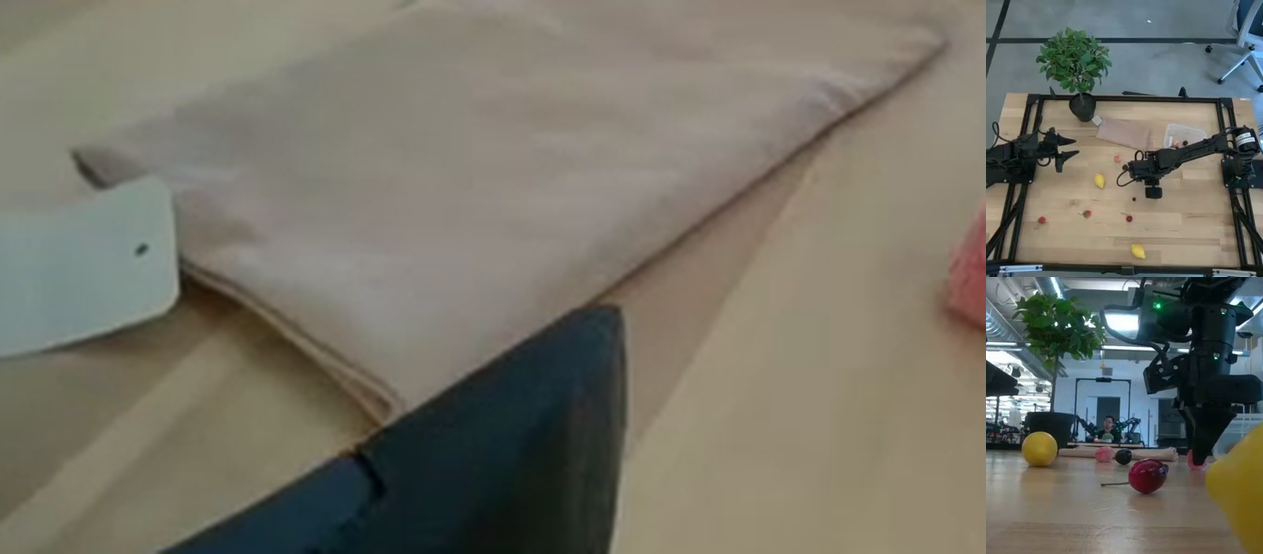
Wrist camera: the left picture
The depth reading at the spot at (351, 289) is 27 cm.
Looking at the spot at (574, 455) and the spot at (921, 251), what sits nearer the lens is the spot at (574, 455).
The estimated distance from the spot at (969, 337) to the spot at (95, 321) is 19 cm.
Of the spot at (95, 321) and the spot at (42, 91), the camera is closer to the spot at (95, 321).
